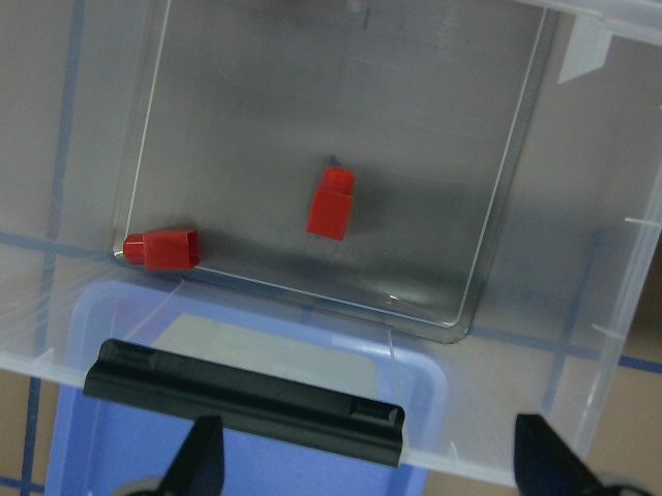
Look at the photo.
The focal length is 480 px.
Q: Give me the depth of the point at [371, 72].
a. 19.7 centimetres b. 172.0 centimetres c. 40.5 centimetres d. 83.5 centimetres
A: c
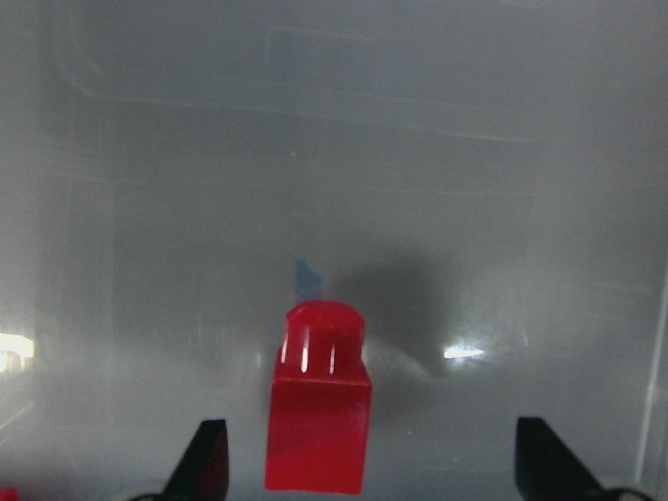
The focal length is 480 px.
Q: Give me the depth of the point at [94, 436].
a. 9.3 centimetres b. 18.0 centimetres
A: b
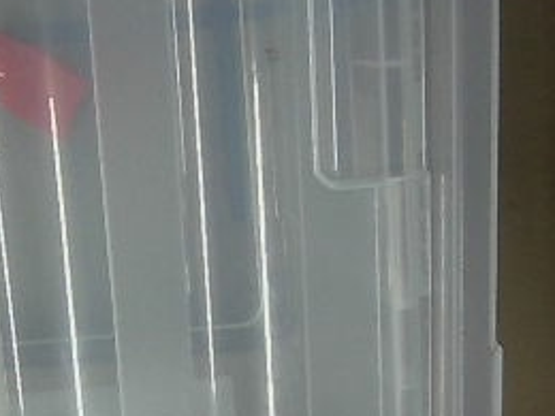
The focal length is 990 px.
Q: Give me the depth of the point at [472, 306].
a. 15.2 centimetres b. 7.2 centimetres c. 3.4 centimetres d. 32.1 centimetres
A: d
